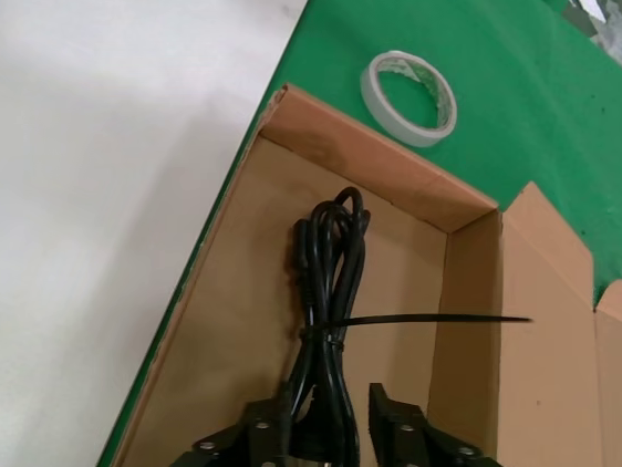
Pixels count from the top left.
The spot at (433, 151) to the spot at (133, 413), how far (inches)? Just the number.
11.9
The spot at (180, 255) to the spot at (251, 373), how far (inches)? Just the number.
3.0
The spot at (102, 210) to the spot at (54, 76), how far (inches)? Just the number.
3.4
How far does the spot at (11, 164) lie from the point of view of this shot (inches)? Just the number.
8.7
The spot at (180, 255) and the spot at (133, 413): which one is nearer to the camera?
spot at (133, 413)
